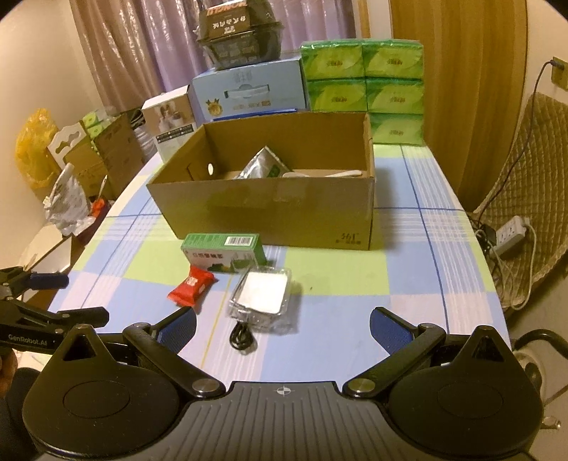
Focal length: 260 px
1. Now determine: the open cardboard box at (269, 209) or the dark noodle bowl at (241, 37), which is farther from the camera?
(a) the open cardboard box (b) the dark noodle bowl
(b)
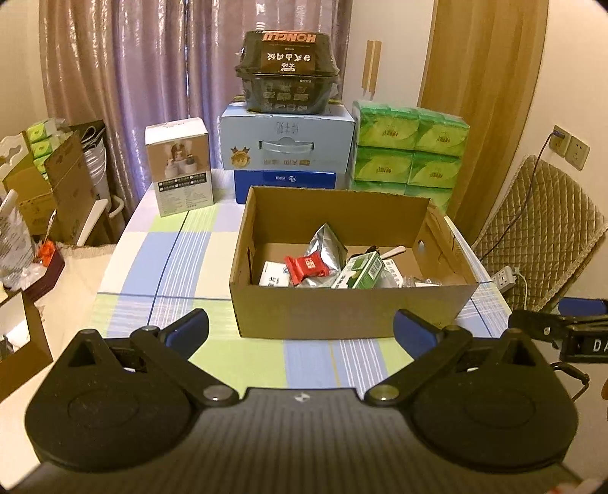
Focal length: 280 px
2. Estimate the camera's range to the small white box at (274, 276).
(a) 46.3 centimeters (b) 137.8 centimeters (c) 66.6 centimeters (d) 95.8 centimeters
(a)
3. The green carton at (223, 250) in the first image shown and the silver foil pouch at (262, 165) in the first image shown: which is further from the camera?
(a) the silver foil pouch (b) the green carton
(a)
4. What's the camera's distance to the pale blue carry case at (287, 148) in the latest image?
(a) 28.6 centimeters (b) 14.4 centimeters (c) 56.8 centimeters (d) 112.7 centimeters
(c)
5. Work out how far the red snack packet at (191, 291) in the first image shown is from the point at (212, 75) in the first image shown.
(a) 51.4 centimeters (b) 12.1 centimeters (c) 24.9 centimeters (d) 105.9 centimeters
(a)
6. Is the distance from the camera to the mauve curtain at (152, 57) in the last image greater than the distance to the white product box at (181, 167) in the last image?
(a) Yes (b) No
(a)
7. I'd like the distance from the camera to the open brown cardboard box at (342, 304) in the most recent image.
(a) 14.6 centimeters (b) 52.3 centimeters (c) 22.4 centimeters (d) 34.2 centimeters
(d)
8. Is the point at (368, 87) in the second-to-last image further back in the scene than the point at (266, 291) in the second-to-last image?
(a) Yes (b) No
(a)
